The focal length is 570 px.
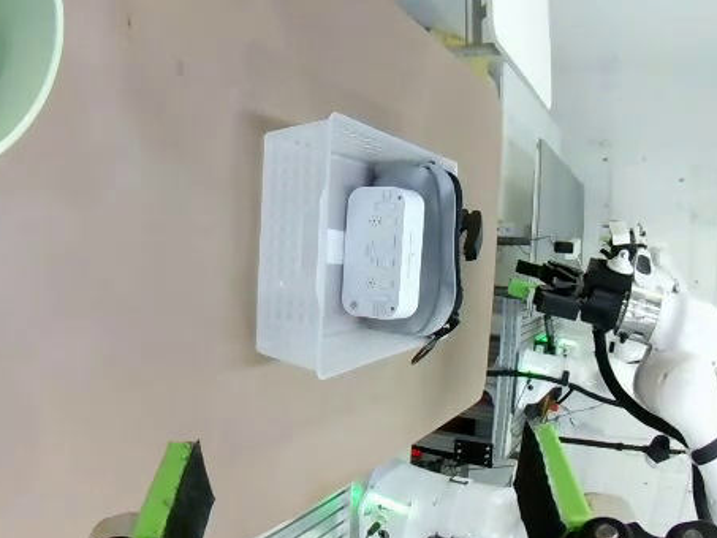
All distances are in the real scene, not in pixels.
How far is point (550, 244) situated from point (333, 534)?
1538mm

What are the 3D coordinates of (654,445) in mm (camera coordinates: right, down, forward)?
(1298, 750, 2186)

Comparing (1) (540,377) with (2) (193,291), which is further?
(1) (540,377)

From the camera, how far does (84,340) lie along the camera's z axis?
0.340m

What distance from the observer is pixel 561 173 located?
2280mm

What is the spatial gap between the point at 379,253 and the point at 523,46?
3.360ft

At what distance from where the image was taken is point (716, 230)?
298.2 cm

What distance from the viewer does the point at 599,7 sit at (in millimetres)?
3119

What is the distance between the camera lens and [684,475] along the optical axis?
3078mm

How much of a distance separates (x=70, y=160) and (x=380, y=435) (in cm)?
54.2

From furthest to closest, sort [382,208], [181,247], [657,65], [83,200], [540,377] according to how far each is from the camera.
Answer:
[657,65] > [540,377] > [382,208] > [181,247] > [83,200]

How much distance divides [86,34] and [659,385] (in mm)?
735

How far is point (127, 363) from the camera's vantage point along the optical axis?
0.371 m

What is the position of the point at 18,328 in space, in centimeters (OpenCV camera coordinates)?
(-20.1, 3.4, 29.6)

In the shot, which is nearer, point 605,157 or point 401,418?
point 401,418

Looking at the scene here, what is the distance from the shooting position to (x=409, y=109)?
739mm

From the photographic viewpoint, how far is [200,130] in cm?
42.1
